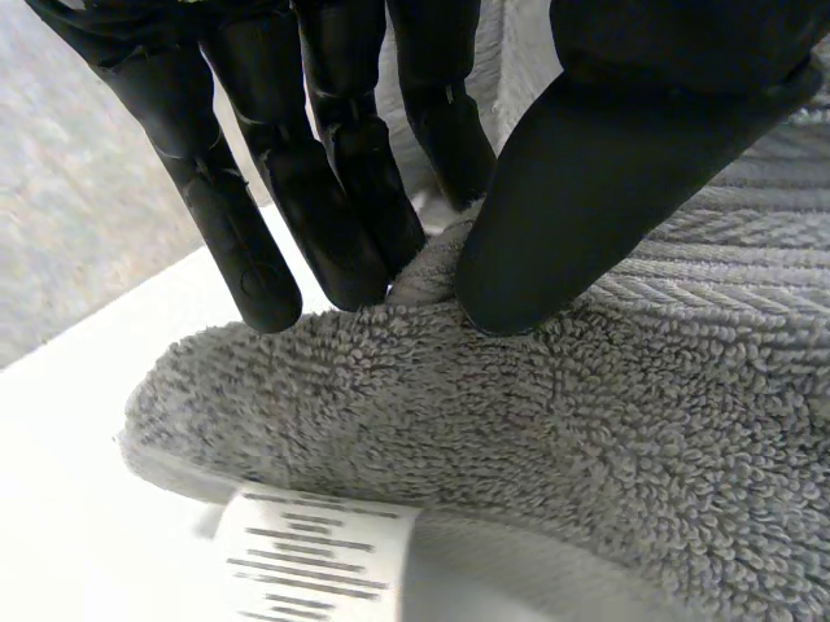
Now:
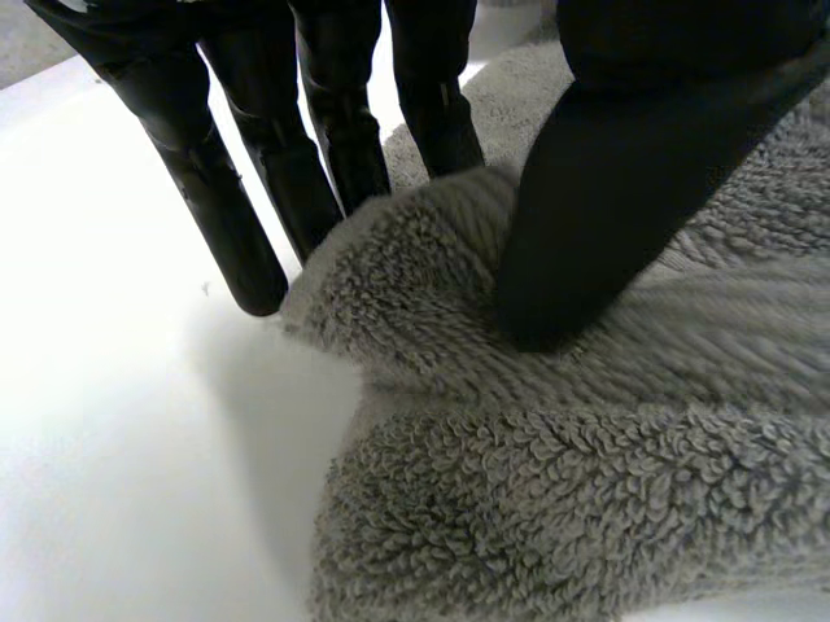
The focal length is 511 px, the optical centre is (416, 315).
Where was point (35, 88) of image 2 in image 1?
[138, 298]
